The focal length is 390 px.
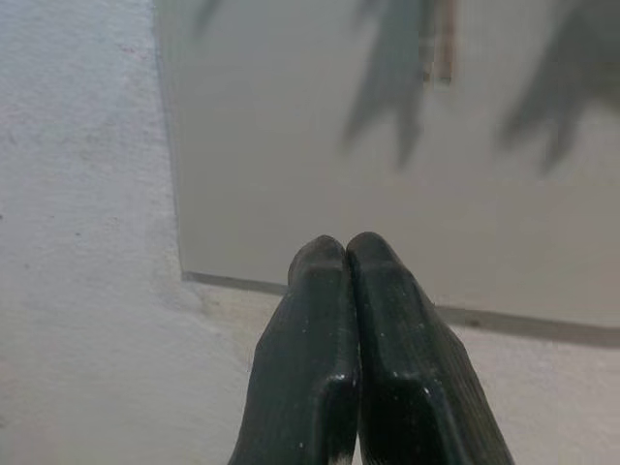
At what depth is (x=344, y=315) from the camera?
0.067m

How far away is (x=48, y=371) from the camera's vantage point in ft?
0.919

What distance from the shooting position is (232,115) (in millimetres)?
168

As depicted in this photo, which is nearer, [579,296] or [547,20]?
[547,20]

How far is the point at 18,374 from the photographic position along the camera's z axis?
292 millimetres

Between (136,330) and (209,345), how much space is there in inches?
1.99

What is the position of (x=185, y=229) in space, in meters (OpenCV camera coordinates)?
(-0.063, 0.000, 0.199)

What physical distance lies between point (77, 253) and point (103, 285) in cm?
2.4

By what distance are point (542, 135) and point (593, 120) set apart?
0.016 metres

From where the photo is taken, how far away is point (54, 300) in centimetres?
25.1

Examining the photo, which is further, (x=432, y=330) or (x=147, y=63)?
(x=147, y=63)

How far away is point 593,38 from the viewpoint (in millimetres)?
127

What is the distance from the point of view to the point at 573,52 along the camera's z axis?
12.9 cm

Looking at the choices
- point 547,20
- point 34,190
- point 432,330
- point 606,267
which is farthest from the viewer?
point 34,190

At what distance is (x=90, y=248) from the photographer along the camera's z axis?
0.736 feet

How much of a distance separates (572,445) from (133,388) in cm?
25.3

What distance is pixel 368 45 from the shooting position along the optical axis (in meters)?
0.145

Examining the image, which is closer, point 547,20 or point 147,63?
point 547,20

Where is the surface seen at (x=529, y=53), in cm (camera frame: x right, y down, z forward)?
(7.4, -5.9, 13.2)

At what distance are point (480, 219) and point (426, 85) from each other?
56 mm

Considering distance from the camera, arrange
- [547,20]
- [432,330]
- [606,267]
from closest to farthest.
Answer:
[432,330] → [547,20] → [606,267]

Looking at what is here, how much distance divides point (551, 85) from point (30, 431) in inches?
16.32

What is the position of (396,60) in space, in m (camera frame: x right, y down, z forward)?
(0.031, -0.062, 0.144)
